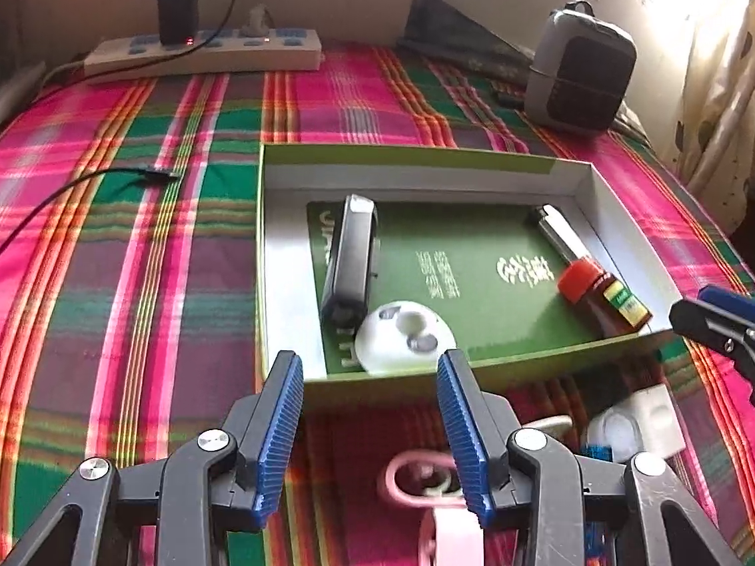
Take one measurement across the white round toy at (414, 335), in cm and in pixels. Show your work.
Physical span ≈ 4.2 cm
Endpoints: (354, 340), (452, 333)
Apparent span = sqrt((452 - 354)^2 + (340 - 333)^2) = 98 px
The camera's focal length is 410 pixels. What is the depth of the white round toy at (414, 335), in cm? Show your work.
Depth = focal length * physical span / apparent span = 410 * 4.2 / 98 = 17.6 cm
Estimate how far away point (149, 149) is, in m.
0.265
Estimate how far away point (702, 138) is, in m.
0.454
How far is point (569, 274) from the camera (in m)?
0.214
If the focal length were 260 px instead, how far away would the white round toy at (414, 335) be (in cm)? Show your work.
Depth = focal length * physical span / apparent span = 260 * 4.2 / 98 = 11.1 cm
